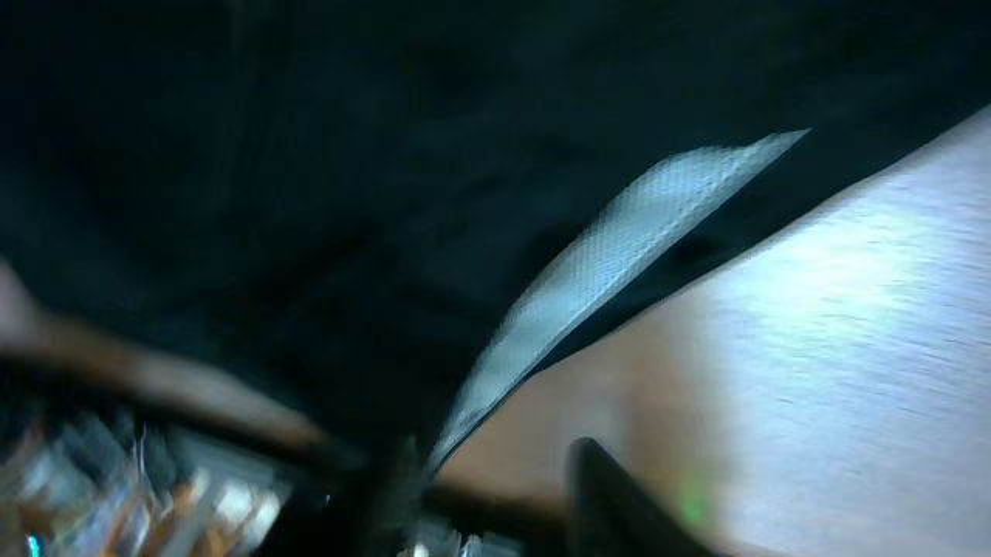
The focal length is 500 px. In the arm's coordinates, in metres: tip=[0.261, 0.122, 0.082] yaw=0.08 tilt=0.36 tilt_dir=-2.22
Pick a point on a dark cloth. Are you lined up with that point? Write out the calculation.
Dark cloth: at (307, 172)
Where the gripper would land: (560, 213)
Offset right in the picture ≈ -0.088 m
Offset up in the picture ≈ 0.003 m
Picture right, in the arm's axes = (cos(yaw), sin(yaw)) = (cos(0.08), sin(0.08)) = (0.997, 0.080)
Picture up, in the arm's axes = (-sin(yaw), cos(yaw)) = (-0.080, 0.997)
Move = offset right × picture right + offset up × picture up = -0.088 × (0.997, 0.080) + 0.003 × (-0.080, 0.997) = (-0.088, -0.004) m
New position = tip + move = (0.261, 0.122) + (-0.088, -0.004) = (0.173, 0.118) m
Distance to move = √((-0.088)² + (-0.004)²) = 0.088 m
Lined up (within 0.02 m)? 0.088 ≥ 0.02, so no
